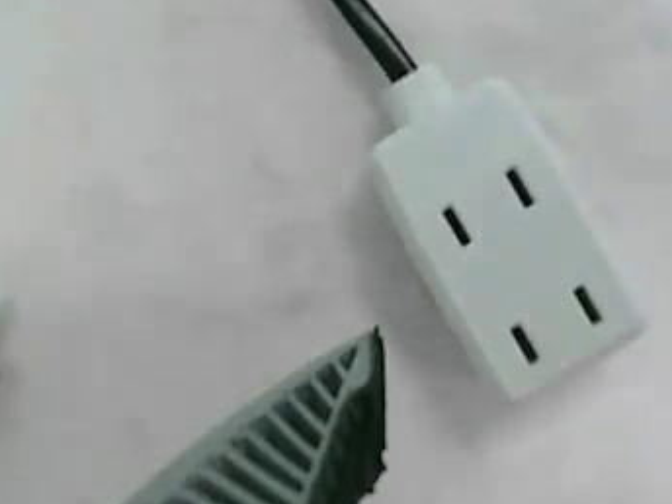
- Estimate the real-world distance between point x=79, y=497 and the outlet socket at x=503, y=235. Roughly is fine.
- ~0.08m
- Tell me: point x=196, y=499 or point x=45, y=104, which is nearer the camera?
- point x=196, y=499
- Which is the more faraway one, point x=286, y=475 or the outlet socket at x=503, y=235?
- the outlet socket at x=503, y=235
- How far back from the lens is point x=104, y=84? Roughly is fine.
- ~0.14m
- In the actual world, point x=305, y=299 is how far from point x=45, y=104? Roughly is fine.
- ~0.05m
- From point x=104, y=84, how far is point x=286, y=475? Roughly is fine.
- ~0.07m
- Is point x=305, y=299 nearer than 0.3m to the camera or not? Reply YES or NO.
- YES
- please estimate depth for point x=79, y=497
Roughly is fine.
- ~0.16m
